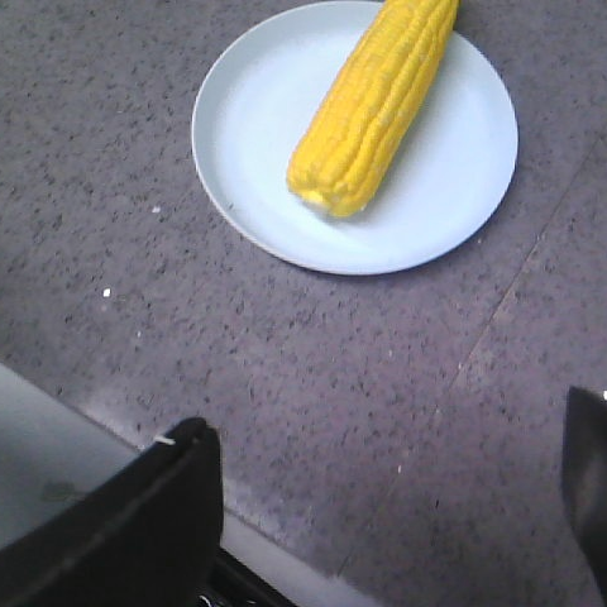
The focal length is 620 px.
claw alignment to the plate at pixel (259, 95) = left 8 centimetres / up 5 centimetres
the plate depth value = 38 centimetres
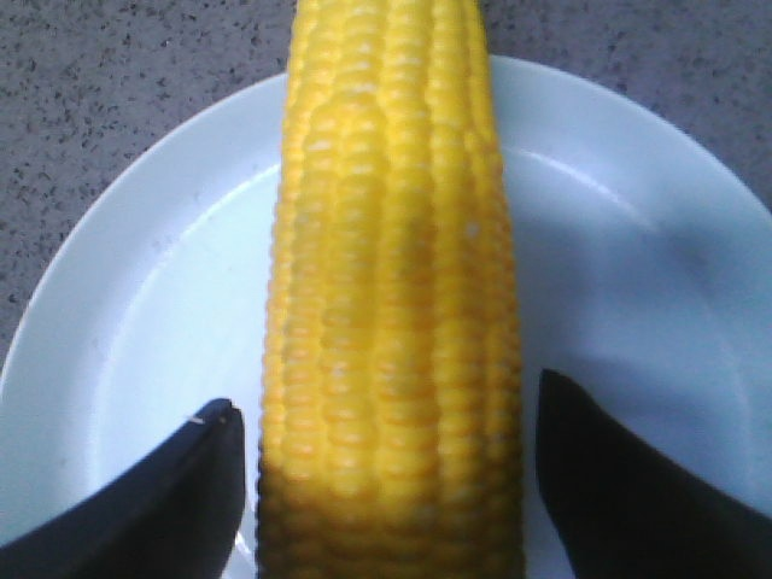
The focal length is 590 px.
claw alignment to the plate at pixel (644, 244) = right 6 centimetres / up 3 centimetres
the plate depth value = 14 centimetres
